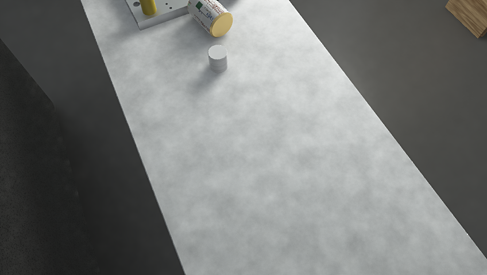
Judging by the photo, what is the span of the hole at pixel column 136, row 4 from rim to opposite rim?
0.019 m

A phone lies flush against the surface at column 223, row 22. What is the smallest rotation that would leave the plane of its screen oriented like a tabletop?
90°

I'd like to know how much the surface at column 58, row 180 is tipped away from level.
90°

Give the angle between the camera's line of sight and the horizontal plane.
62°

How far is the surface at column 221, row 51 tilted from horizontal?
0°

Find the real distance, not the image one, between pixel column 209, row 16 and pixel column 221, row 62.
0.131 m

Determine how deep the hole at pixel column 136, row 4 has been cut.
0.008 m

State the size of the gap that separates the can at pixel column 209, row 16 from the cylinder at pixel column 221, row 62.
0.057 m

